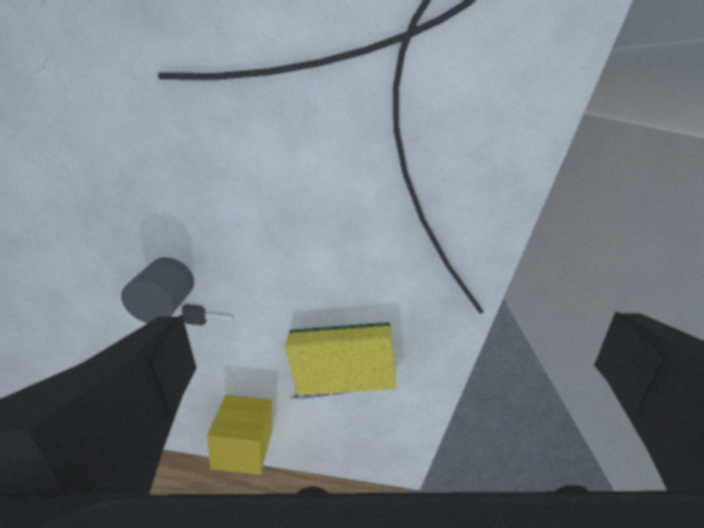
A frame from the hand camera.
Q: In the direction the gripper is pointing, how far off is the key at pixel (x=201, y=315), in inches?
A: 10.1
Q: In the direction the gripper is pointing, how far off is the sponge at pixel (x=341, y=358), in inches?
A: 8.8
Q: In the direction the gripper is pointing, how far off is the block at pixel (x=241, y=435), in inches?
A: 7.9
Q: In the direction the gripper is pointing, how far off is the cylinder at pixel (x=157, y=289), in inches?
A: 8.4
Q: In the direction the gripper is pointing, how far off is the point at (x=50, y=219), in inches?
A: 10.6
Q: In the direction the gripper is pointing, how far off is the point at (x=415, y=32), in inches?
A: 9.8
